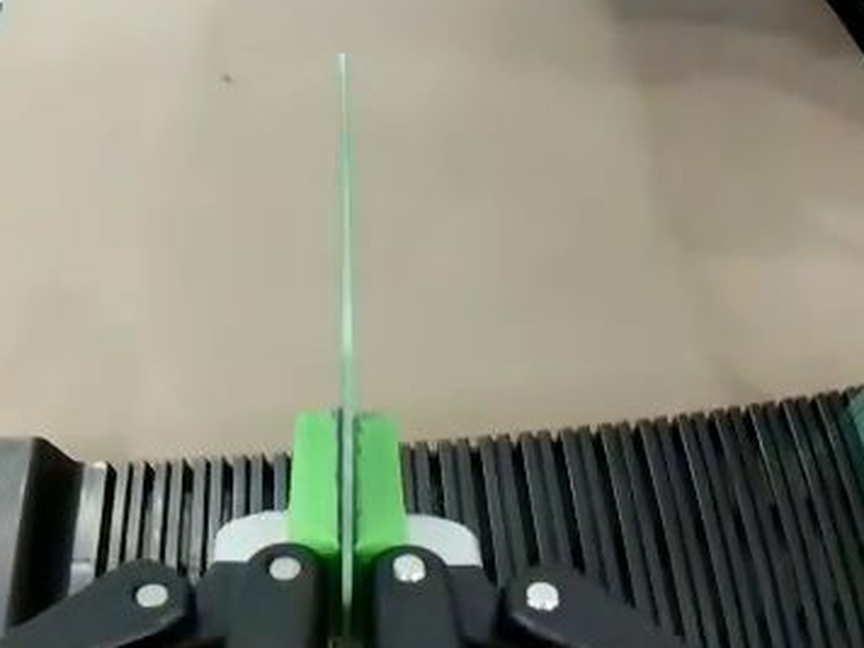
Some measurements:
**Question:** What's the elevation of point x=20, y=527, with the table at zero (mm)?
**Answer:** 45 millimetres

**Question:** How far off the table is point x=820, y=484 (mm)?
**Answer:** 17 millimetres

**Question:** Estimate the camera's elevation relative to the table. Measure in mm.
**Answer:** 320 millimetres

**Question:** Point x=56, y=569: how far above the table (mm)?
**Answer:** 24 millimetres

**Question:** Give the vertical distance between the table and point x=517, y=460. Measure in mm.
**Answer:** 17 millimetres

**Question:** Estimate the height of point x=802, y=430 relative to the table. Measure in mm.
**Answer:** 18 millimetres

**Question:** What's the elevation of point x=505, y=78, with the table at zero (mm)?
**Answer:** 0 millimetres

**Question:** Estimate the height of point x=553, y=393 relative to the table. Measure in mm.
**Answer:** 0 millimetres

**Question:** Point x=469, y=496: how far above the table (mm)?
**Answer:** 18 millimetres

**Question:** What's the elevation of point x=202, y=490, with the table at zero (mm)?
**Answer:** 23 millimetres

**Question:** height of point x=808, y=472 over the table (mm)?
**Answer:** 18 millimetres

